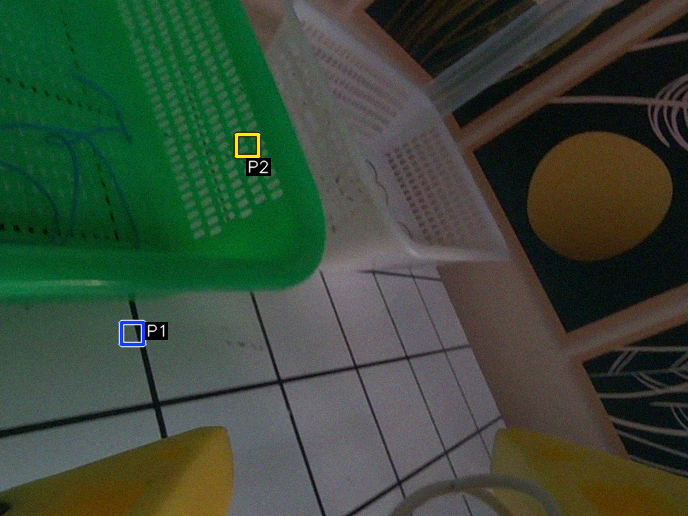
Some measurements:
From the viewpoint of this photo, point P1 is twenty-seven centimetres away.
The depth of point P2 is thirty-two centimetres.
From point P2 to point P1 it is thirteen centimetres.
